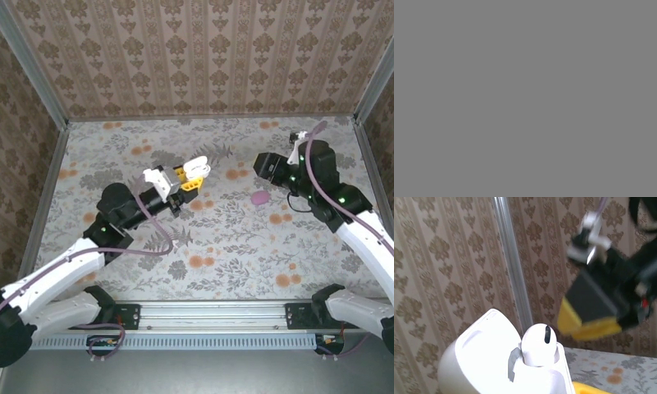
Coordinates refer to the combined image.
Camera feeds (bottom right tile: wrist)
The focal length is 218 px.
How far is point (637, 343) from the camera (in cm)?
73.4
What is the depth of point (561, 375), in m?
0.072
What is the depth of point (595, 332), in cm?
27.9
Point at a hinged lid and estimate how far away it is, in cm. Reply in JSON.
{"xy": [471, 370], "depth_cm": 5.3}
